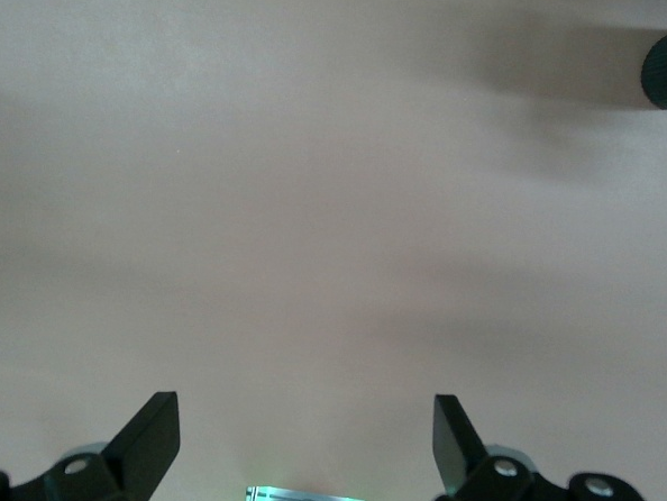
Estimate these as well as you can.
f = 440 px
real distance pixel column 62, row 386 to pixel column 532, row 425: 74 cm
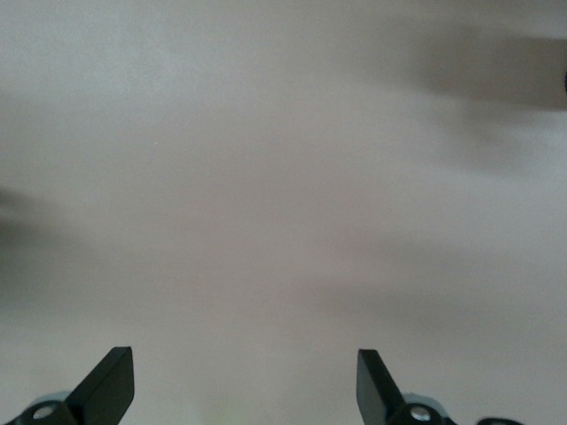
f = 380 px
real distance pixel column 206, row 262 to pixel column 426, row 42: 47 cm
